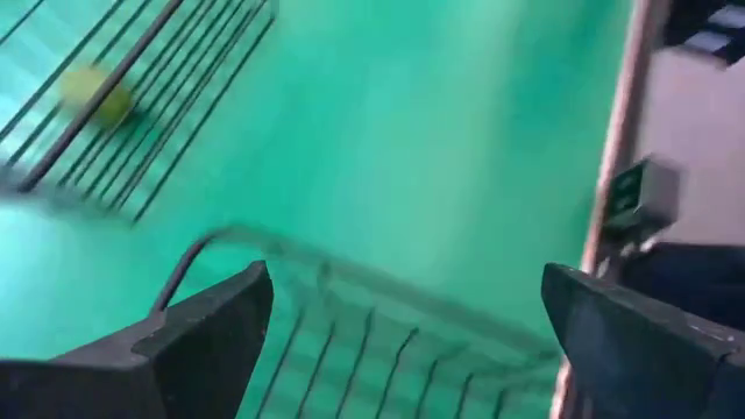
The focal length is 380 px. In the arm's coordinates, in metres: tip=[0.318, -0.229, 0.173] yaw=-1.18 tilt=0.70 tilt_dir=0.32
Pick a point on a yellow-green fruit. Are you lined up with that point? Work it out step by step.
Yellow-green fruit: at (82, 80)
Going straight down, the gripper lands at: (376, 322)
Offset right in the picture ≈ -0.234 m
Offset up in the picture ≈ 0.180 m
Picture right, in the arm's axes = (cos(yaw), sin(yaw)) = (cos(-1.18), sin(-1.18)) = (0.381, -0.925)
Picture up, in the arm's axes = (-sin(yaw), cos(yaw)) = (0.925, 0.381)
Move = offset right × picture right + offset up × picture up = -0.234 × (0.381, -0.925) + 0.180 × (0.925, 0.381) = (0.077, 0.285) m
Target = tip + move = (0.318, -0.229) + (0.077, 0.285) = (0.395, 0.056) m
Length of the move = √(0.077² + 0.285²) = 0.295 m
Lined up (within 0.02 m)? 0.295 ≥ 0.02, so no
